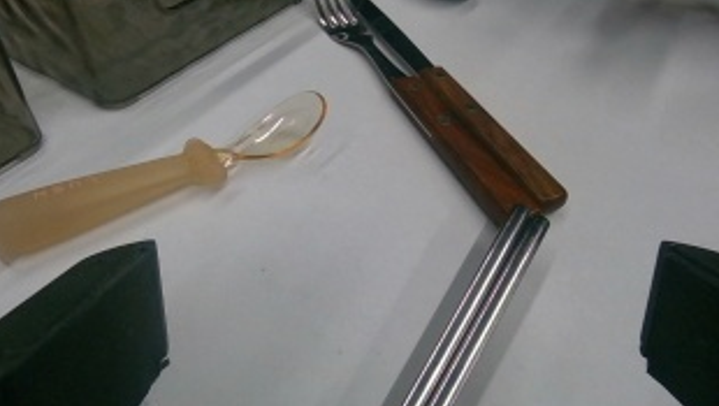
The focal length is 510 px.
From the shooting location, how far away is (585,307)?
0.179 metres

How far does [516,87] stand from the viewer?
27.5 centimetres

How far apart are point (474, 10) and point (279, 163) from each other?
0.193 metres

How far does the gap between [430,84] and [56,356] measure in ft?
0.697

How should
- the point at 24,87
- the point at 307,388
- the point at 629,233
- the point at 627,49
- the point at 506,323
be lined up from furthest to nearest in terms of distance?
the point at 627,49, the point at 24,87, the point at 629,233, the point at 506,323, the point at 307,388

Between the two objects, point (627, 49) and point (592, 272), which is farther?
point (627, 49)

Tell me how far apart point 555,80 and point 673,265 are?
0.229 m

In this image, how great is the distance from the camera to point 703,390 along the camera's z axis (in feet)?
0.239

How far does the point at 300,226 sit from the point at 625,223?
0.135m

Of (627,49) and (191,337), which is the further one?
(627,49)

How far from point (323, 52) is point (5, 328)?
0.239m

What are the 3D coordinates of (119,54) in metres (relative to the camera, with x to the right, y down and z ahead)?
(-0.100, -0.062, 0.212)

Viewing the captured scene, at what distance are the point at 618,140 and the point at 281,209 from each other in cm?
17.0

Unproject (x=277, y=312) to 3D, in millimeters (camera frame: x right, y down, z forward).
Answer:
(-27, 36, 165)

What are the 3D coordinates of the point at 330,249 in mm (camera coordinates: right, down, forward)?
(-11, 17, 185)

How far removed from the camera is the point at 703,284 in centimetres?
7.3

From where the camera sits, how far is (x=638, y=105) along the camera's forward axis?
27.4cm

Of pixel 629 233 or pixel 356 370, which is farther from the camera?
pixel 629 233

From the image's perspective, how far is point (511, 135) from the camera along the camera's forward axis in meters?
0.244

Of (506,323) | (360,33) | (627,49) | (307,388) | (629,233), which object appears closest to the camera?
(307,388)

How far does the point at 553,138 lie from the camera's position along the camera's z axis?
0.247m

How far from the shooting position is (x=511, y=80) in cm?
28.0

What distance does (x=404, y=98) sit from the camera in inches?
9.48
